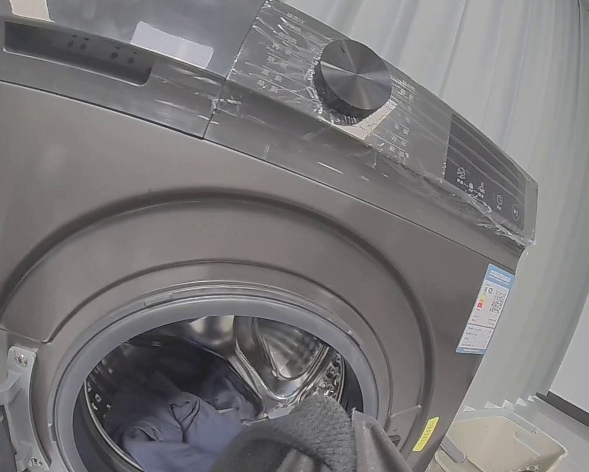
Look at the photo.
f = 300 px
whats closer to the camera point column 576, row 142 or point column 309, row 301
point column 309, row 301
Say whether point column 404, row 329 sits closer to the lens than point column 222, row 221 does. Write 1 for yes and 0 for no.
0
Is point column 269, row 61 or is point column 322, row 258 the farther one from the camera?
point column 322, row 258
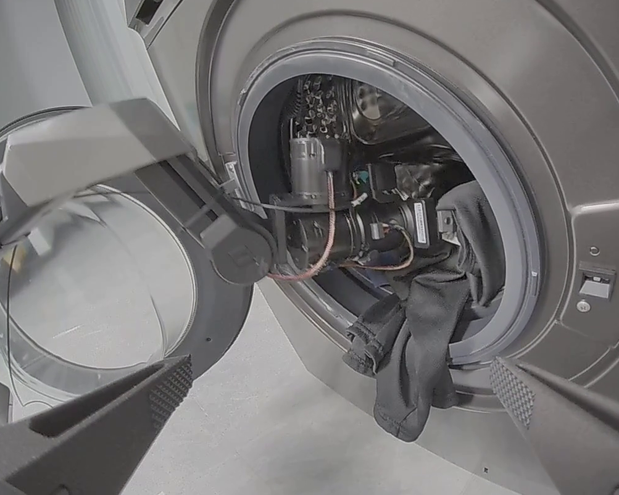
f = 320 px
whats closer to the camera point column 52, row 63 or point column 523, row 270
point column 523, row 270
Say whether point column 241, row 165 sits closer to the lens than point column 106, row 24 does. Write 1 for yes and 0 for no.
1
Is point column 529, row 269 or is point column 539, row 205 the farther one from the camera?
point column 529, row 269
